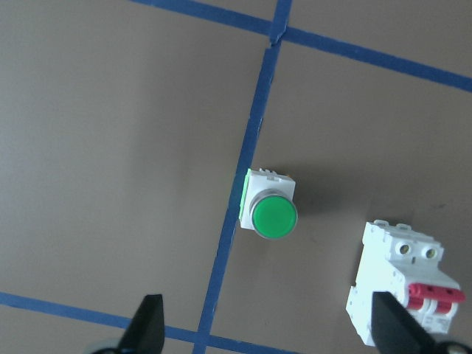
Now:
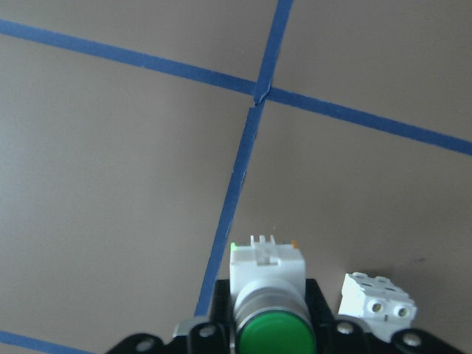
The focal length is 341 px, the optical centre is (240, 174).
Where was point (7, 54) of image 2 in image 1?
out of view
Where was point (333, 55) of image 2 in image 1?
out of view
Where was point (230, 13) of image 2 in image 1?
out of view
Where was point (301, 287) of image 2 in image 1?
moved
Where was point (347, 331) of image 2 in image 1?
on the gripper
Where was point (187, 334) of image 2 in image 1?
on the gripper
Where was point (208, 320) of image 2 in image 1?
on the gripper
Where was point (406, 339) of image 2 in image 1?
on the gripper
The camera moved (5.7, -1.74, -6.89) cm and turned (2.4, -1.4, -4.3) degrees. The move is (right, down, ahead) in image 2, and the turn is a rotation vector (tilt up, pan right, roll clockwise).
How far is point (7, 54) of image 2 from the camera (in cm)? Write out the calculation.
In image 1: out of view, so can't triangulate
Depth ≈ 25.3 cm
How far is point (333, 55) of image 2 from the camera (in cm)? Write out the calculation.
In image 1: out of view, so can't triangulate
Depth ≈ 25.3 cm
